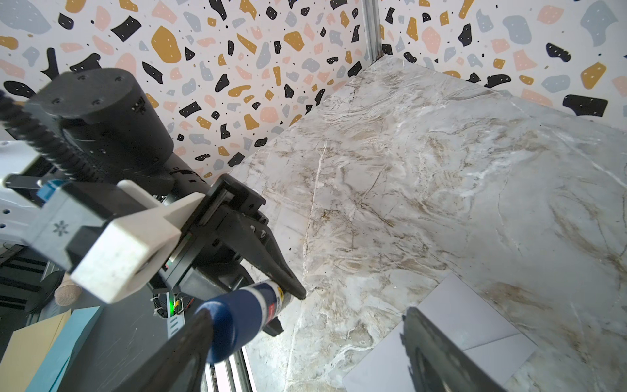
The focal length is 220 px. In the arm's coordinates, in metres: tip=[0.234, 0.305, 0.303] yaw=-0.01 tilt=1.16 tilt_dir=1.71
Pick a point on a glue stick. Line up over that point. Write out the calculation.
Glue stick: pixel (237, 318)
Where the gripper would land: (376, 359)
Error right in the image ≈ -0.031 m
Error up in the image ≈ 0.002 m
Image right, in the arm's axes = (cos(yaw), sin(yaw)) = (cos(-0.01), sin(-0.01)) = (1.000, -0.010)
Image up, in the arm's axes = (-sin(yaw), cos(yaw)) = (0.010, 1.000)
Move = error right · image right + error up · image up = -0.031 · (1.000, -0.010) + 0.002 · (0.010, 1.000) = (-0.031, 0.002) m
Target = tip + move = (0.234, 0.305) + (-0.031, 0.002) = (0.203, 0.307) m
Distance to move = √((-0.031)² + 0.002²) = 0.031 m
Lined up before moving (within 0.02 m)? 0.031 ≥ 0.02, so no
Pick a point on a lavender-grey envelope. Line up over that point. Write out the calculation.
Lavender-grey envelope: pixel (475, 323)
Where the gripper would land: (376, 359)
Error right in the image ≈ 0.137 m
Error up in the image ≈ 0.033 m
Image right, in the arm's axes = (cos(yaw), sin(yaw)) = (cos(-0.01), sin(-0.01)) = (1.000, -0.010)
Image up, in the arm's axes = (-sin(yaw), cos(yaw)) = (0.010, 1.000)
Move = error right · image right + error up · image up = 0.137 · (1.000, -0.010) + 0.033 · (0.010, 1.000) = (0.137, 0.032) m
Target = tip + move = (0.234, 0.305) + (0.137, 0.032) = (0.371, 0.337) m
Distance to move = √(0.137² + 0.032²) = 0.141 m
Lined up before moving (within 0.02 m)? 0.141 ≥ 0.02, so no
